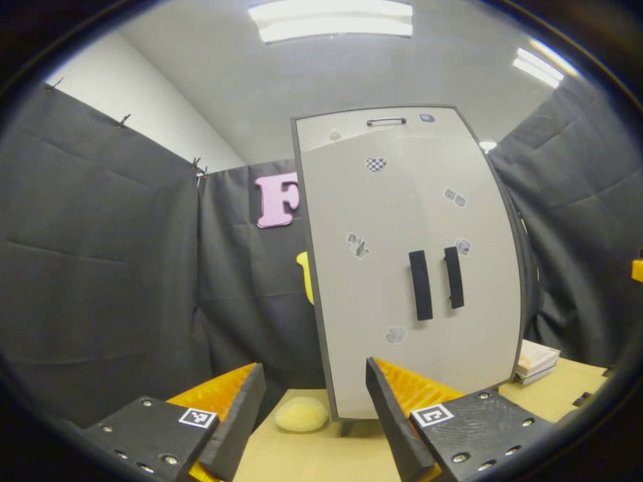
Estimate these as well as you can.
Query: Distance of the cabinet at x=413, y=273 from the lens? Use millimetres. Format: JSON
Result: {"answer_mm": 440}
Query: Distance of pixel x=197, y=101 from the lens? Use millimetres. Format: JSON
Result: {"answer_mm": 1746}
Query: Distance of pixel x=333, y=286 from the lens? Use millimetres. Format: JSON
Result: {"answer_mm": 498}
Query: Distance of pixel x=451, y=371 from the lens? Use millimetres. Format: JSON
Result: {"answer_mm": 406}
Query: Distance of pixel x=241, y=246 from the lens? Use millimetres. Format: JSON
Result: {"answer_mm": 1092}
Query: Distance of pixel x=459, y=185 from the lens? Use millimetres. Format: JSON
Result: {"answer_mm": 486}
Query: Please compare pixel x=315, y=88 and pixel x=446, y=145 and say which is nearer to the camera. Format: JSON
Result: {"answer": "pixel x=446, y=145"}
